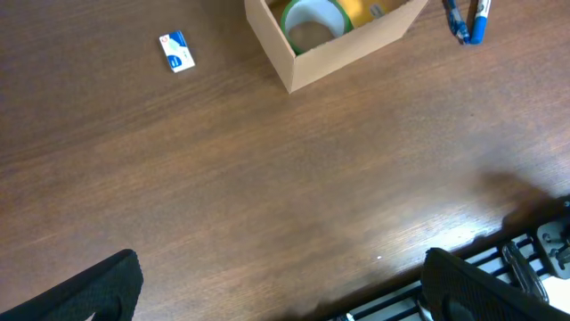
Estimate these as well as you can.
[request] What's the left-right, up-down, front-back correction to get the jaws on the eraser seen at (181,61)?
[reply] 14.4 cm left, 2.0 cm up and 34.5 cm forward in the gripper frame.
